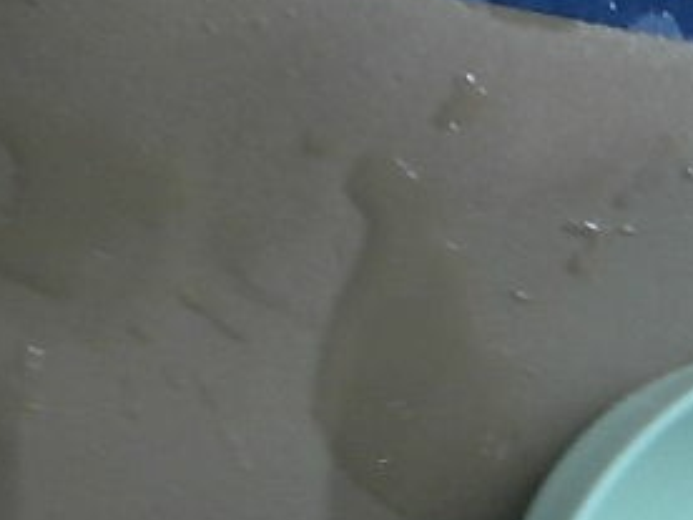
What is the depth value of the spot at pixel (681, 272)? [mm] Just the number.
Answer: 211
How far does the spot at pixel (561, 81) lie from the point of view of this shot? [mm] Just the number.
Answer: 206
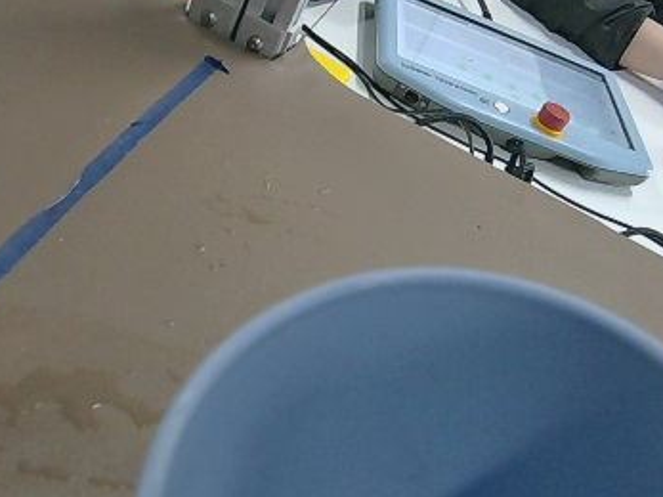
What is the depth value of the spot at pixel (83, 58)? [mm] Just the number.
Answer: 474
How far does the spot at pixel (283, 75) lie from the point of view of this shot? [mm] Just the number.
Answer: 547
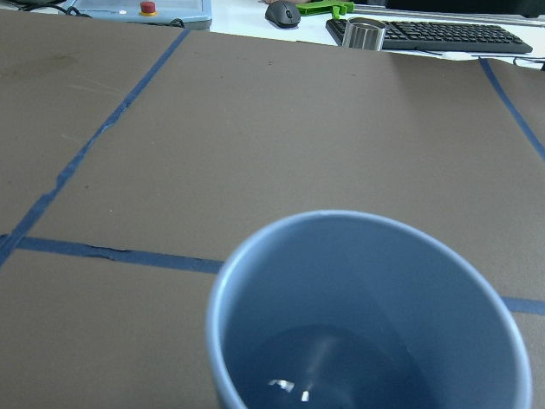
What is the depth value of the spot at pixel (107, 122)? [mm] Just the number.
Answer: 359
How far does the spot at pixel (509, 157) lie from the point of view of this shot? [mm] Just the number.
Answer: 366
